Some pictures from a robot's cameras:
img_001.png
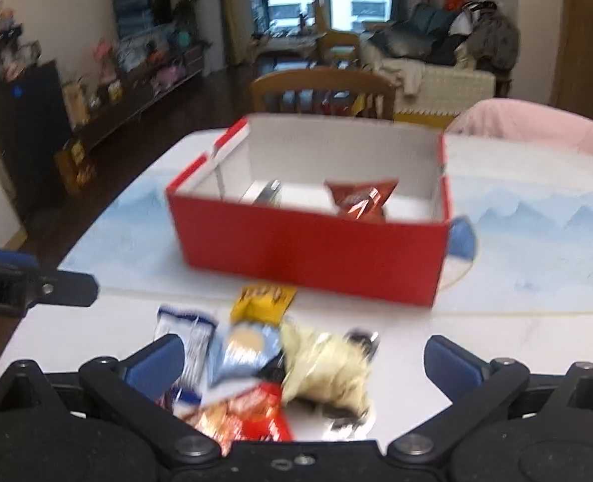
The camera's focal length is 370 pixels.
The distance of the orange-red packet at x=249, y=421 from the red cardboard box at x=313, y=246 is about 15.9 centimeters.
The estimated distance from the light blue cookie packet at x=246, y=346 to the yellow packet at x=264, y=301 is 4.9 centimeters.
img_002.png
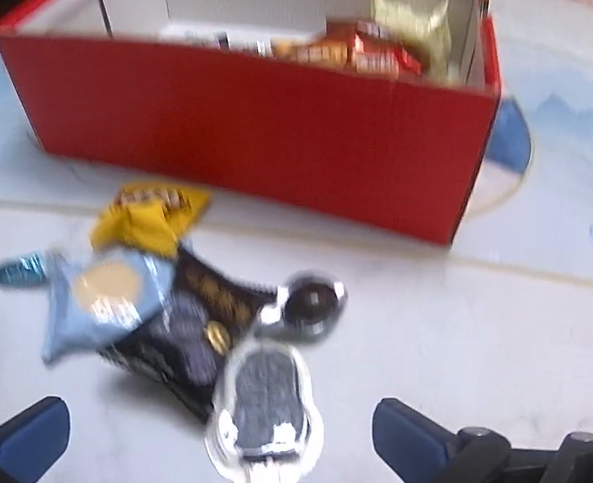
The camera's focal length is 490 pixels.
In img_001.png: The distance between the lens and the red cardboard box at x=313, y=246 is 32.9 centimeters.
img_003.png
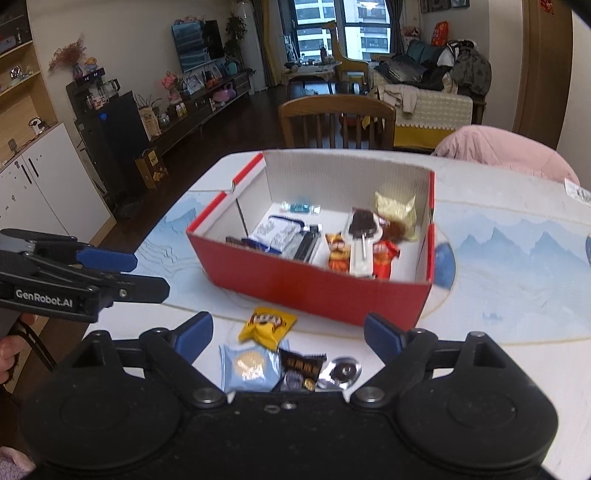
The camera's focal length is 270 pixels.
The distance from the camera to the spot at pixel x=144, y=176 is 213.1 centimeters.
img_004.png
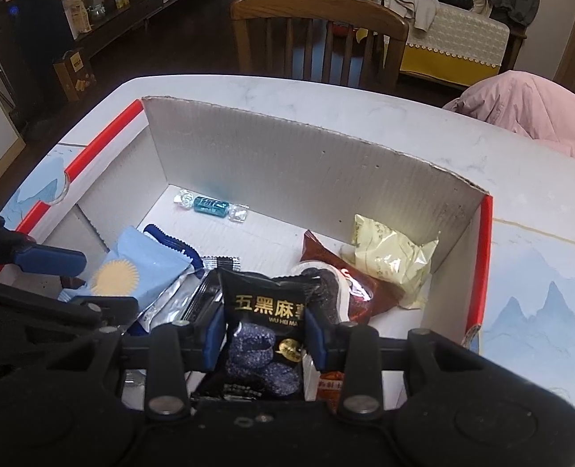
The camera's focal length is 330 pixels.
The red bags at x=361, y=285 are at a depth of 20.9 centimeters.
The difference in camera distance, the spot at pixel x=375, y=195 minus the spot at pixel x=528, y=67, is -114.1 centimeters.
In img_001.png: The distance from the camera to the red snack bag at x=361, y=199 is 40.4 centimeters.
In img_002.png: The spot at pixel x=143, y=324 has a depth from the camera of 20.7 centimeters.
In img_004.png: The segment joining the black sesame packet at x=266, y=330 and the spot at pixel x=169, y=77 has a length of 47.5 centimeters.
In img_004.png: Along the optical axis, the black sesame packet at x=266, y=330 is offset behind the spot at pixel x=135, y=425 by 8.4 centimeters.
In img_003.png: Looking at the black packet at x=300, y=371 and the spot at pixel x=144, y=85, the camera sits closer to the black packet at x=300, y=371.
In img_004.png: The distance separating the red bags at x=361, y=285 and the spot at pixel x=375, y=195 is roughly 6.7 centimeters.
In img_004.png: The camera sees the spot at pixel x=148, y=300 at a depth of 20.5 centimeters.
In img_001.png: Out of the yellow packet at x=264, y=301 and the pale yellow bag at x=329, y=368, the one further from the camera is the yellow packet.
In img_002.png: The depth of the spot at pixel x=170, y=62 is 22.3 centimeters.
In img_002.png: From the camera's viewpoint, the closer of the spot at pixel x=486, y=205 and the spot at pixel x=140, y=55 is the spot at pixel x=140, y=55.
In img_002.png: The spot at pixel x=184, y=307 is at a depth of 21.2 centimeters.
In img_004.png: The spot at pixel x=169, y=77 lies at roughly 46.3 centimeters from the camera.
